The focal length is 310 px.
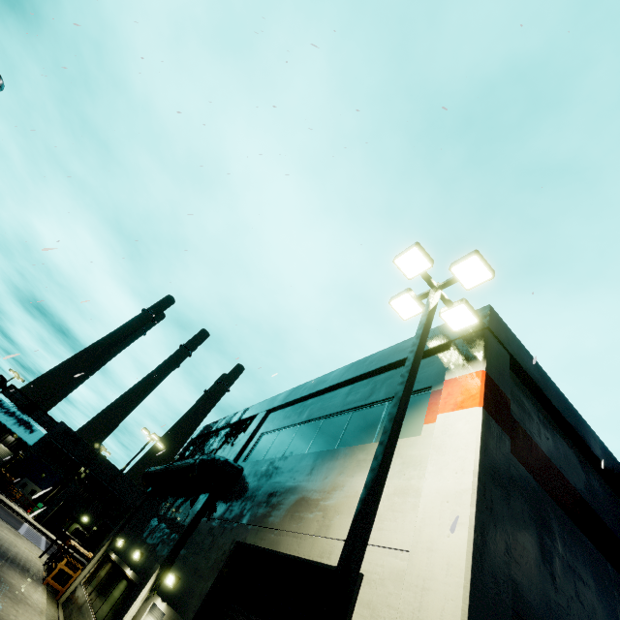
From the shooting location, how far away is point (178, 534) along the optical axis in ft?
37.8

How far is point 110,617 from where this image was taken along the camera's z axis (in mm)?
11078

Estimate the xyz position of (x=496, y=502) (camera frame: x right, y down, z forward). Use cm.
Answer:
(297, 306, 493)

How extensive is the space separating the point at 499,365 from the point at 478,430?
7.43 ft

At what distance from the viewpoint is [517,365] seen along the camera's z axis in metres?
7.82

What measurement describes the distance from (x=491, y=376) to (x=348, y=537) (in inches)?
189

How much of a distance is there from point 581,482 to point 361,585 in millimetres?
6397

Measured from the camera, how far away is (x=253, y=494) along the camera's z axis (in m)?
10.2

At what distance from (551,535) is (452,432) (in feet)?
8.83

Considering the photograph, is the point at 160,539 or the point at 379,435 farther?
the point at 160,539

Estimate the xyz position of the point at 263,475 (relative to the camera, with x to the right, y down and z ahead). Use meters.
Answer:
(-1.59, 5.70, 10.70)

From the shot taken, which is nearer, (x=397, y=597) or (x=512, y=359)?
(x=397, y=597)

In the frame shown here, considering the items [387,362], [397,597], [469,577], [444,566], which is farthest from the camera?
[387,362]

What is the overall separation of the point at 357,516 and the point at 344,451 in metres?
4.86

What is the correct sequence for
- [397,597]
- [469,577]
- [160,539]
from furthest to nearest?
[160,539], [397,597], [469,577]

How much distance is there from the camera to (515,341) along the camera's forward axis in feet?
27.1

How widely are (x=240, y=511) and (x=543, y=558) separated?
805cm

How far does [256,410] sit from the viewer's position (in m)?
16.6

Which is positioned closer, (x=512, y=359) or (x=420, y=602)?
(x=420, y=602)

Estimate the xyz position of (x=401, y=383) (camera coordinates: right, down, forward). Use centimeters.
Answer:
(155, 123, 523)

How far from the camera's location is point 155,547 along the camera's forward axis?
12719mm

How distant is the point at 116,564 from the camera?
1490 centimetres

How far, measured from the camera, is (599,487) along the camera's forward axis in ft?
26.8
